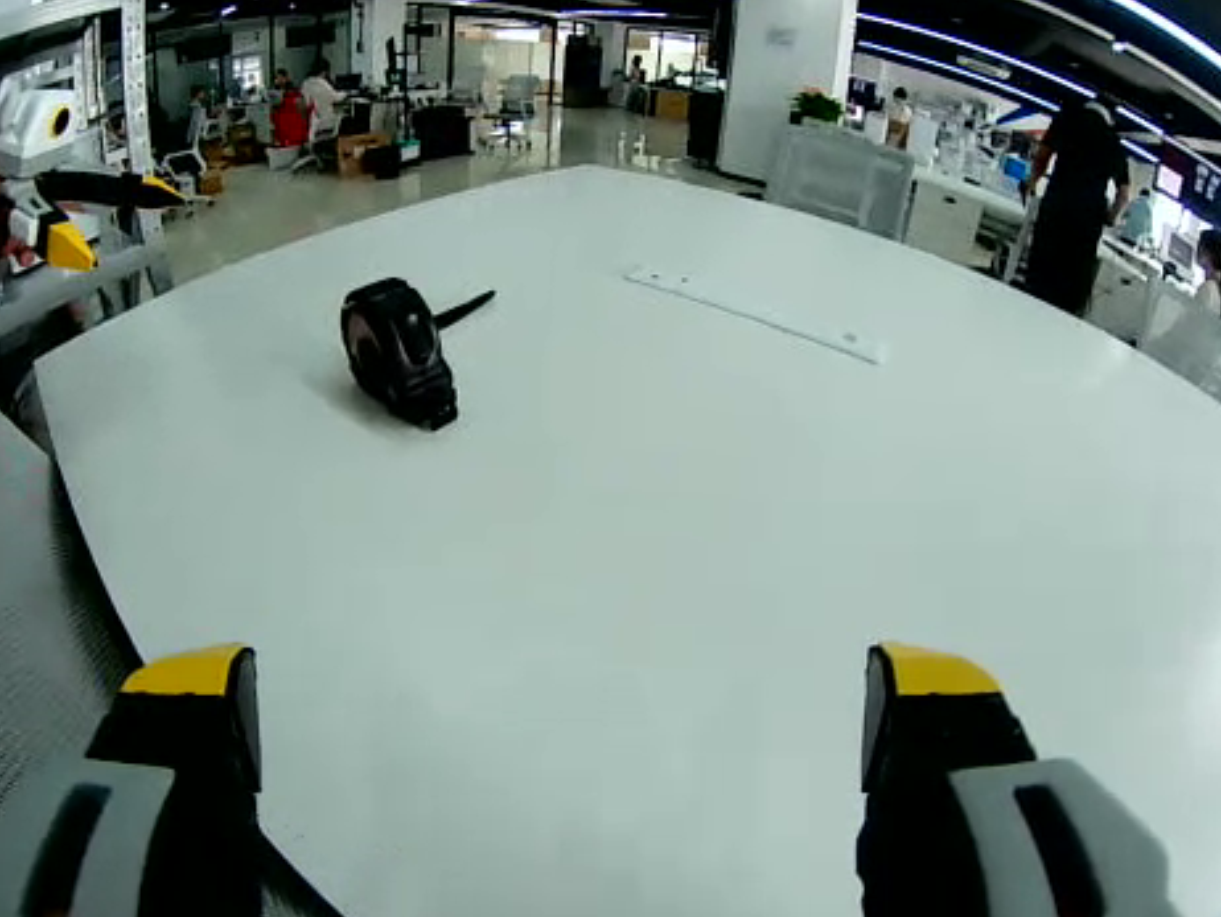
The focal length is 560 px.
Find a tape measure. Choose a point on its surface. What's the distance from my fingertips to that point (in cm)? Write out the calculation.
Where the fingertips would meet: at (578, 649), depth ≈ 12.5 cm
Tape measure: at (397, 350), depth ≈ 35.7 cm
Forward = object depth − fingertip depth = 35.7 − 12.5 = 23.2 cm
Right of the fingertips ≈ -11.2 cm
Down from the fingertips ≈ -9.1 cm
Straight-line distance = √(forward² + right² + down²) = √(23.2² + (-11.2)² + (-9.1)²) = 27.3 cm
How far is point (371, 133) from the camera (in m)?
4.306
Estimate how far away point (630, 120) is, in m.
5.455
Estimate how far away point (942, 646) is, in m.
0.232
